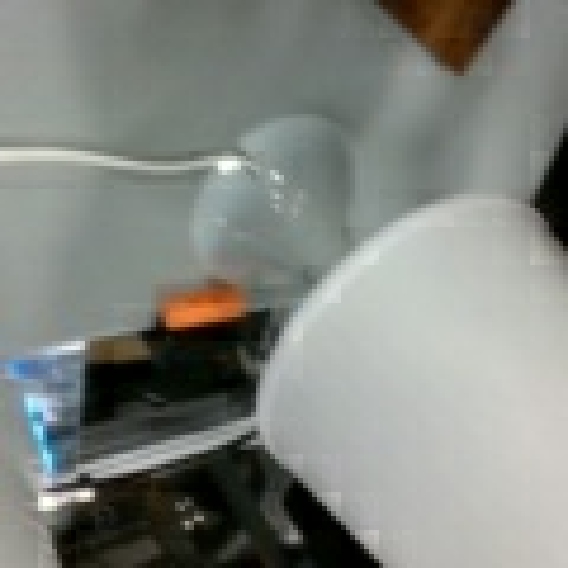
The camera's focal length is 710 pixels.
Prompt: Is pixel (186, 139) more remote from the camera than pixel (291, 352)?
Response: yep

